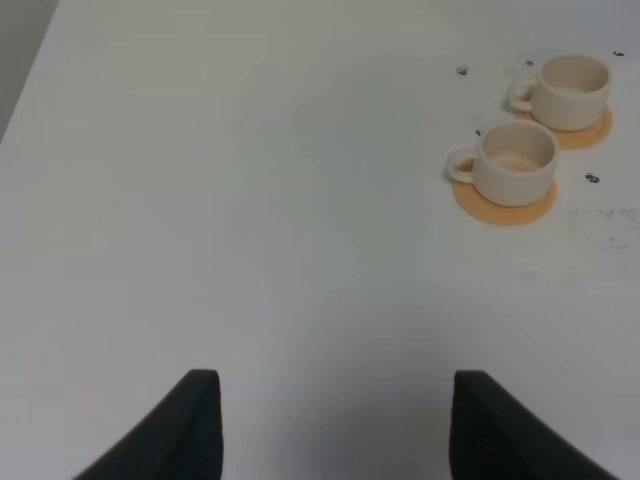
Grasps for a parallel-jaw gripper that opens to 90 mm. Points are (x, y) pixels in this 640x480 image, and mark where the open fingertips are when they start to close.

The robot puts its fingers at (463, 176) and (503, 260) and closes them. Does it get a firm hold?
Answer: No

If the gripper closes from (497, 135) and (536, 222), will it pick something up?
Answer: Yes

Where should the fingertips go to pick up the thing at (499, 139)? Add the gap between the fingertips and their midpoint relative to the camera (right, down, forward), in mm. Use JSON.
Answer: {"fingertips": [[440, 158], [561, 179]], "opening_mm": 80, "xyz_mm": [118, -50, 415]}

